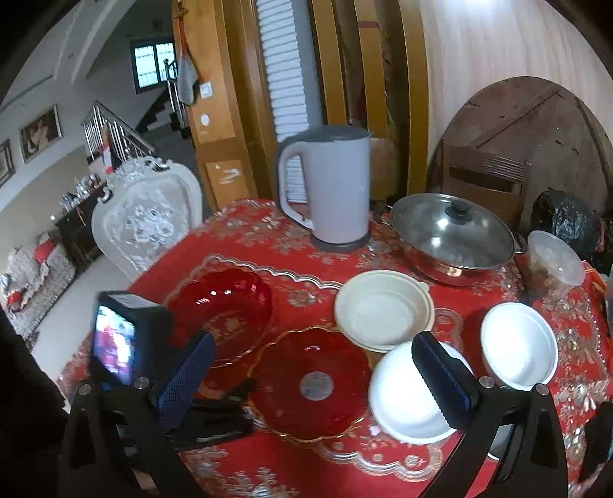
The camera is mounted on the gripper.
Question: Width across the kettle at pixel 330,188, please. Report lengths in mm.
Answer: 179 mm.

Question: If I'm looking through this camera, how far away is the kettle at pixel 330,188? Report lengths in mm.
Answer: 419 mm.

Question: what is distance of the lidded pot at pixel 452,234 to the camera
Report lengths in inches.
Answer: 18.2 in.

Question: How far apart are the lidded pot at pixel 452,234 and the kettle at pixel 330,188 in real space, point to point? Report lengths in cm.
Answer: 29.6 cm.

